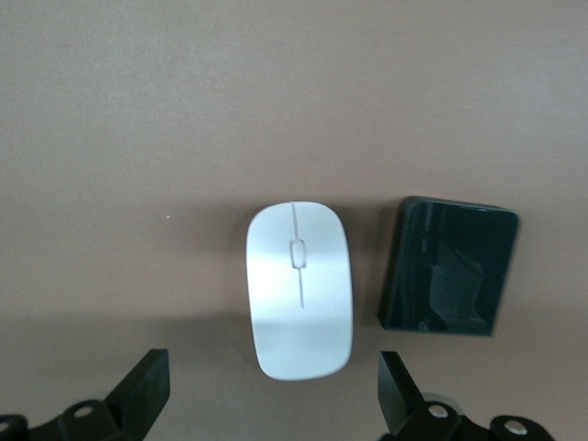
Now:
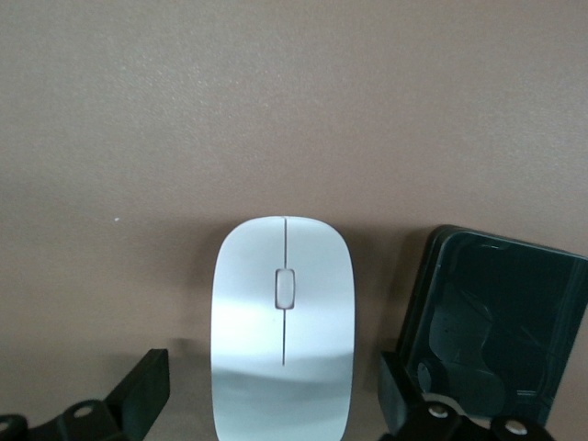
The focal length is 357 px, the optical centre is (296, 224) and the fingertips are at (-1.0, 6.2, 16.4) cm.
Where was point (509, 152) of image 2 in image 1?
[457, 136]
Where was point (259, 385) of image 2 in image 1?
[287, 329]
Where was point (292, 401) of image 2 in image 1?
[311, 335]
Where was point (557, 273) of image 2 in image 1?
[492, 224]
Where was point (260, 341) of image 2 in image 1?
[284, 293]
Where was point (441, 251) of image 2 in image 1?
[408, 216]
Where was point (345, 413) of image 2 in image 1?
[349, 343]
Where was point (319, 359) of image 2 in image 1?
[327, 302]
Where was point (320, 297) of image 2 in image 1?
[323, 257]
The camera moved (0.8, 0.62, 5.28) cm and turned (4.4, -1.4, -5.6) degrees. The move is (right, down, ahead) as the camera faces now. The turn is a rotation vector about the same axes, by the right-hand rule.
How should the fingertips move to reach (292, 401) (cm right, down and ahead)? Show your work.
Same point in image 1: (311, 335)
Lens distortion: small
Without the rotation = (311, 335) rotated by (-4.4, 1.4, 5.6) degrees = (308, 367)
Shift in y = 367 - 401 = -34 px
Pixels from centre = 367 - 224 = 143 px
Depth = (focal length * move down - pixels from centre * move ahead) / shift = (357 * 0.62 - 143 * 5.28) / (-34) = (221.34 - 755.04) / (-34) = -533.7 / (-34) = 15.7 cm
Right of the camera = (x - centre x) * depth / focal length = (292 - 296) * 15.7 / 357 = -0.2 cm
Down from the camera = (y - centre y) * depth / focal length = (401 - 224) * 15.7 / 357 = 7.8 cm
Offset = (right, down, depth) - fingertips = (-0.2, 7.8, 15.7) - (-1.0, 6.2, 16.4) = (0.8, 1.6, -0.7) cm
If I closed now, would that point be between the fingertips? maybe
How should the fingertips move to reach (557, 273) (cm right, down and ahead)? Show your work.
Same point in image 1: (492, 224)
Lens distortion: small
Without the rotation = (492, 224) rotated by (-4.4, 1.4, 5.6) degrees = (502, 272)
Shift in x = 502 - 557 = -55 px
Pixels from centre = 502 - 296 = 206 px
Depth = (focal length * move right - pixels from centre * move ahead) / shift = (357 * 0.8 - 206 * 5.28) / (-55) = (285.6 - 1087.68) / (-55) = -802.08 / (-55) = 14.6 cm
Right of the camera = (x - centre x) * depth / focal length = (557 - 296) * 14.6 / 357 = 10.7 cm
Down from the camera = (y - centre y) * depth / focal length = (273 - 224) * 14.6 / 357 = 2.0 cm
Offset = (right, down, depth) - fingertips = (10.7, 2.0, 14.6) - (-1.0, 6.2, 16.4) = (11.7, -4.2, -1.8) cm
If I closed now, would that point be between the fingertips? no
